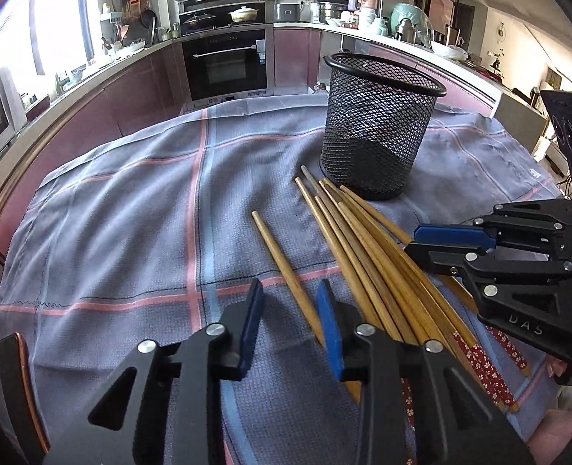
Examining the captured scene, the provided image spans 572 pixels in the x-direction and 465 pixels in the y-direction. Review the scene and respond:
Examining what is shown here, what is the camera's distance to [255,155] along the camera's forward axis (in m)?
0.203

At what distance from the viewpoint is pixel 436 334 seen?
101 millimetres

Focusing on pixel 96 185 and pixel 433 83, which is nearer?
pixel 433 83

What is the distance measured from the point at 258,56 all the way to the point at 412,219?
2.264m

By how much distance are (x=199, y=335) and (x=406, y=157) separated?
16.8cm

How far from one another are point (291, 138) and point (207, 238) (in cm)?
13.3

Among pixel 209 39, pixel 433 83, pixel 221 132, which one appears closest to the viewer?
pixel 433 83

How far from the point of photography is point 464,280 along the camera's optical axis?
9.5cm

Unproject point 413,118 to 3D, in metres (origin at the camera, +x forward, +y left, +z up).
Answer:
(0.119, -0.082, 0.073)

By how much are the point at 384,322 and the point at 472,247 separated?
0.068m

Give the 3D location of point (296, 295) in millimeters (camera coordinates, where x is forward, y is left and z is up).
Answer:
(125, -6, -35)

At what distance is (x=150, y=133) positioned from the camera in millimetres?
233

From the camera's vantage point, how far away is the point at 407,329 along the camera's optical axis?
10.6 cm

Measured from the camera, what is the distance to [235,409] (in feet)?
0.287

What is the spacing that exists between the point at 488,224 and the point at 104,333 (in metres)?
0.260

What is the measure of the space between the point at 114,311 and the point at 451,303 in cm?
22.0

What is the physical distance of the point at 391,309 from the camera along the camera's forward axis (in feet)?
0.375

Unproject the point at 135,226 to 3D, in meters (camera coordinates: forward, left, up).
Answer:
(0.152, 0.116, 0.004)

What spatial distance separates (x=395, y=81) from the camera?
3.82 inches

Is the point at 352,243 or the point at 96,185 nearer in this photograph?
the point at 352,243

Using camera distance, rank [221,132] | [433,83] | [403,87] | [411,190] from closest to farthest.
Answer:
[403,87] < [433,83] < [411,190] < [221,132]

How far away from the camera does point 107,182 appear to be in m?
0.183

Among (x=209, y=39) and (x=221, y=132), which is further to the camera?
(x=209, y=39)
